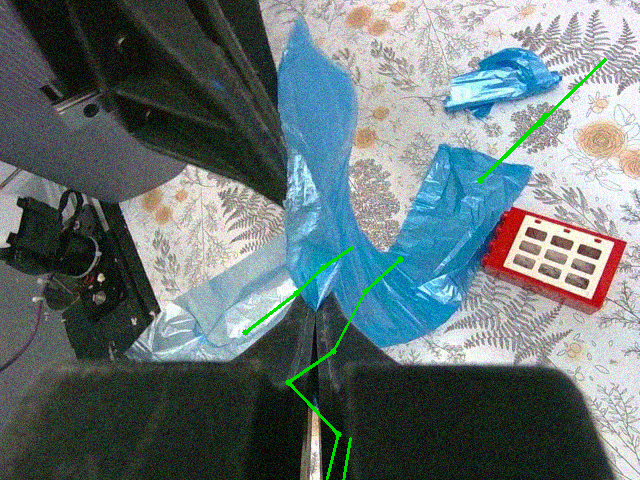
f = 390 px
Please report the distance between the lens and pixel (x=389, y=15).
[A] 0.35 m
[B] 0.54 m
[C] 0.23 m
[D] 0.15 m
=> [B] 0.54 m
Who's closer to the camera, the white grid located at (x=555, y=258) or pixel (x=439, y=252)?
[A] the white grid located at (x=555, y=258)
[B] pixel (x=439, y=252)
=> [A] the white grid located at (x=555, y=258)
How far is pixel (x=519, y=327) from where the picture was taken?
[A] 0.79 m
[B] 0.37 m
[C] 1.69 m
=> [B] 0.37 m
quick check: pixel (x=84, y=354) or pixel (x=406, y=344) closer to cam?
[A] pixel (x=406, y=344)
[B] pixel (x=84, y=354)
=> [A] pixel (x=406, y=344)
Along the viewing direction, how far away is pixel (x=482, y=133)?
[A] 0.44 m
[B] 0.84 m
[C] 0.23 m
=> [A] 0.44 m
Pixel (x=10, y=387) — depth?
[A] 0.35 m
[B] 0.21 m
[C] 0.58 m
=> [C] 0.58 m
